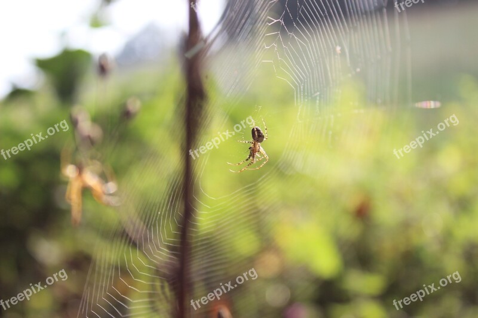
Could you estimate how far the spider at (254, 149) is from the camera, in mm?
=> Around 217 mm.
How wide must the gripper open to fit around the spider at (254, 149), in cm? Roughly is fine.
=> Around 1 cm.
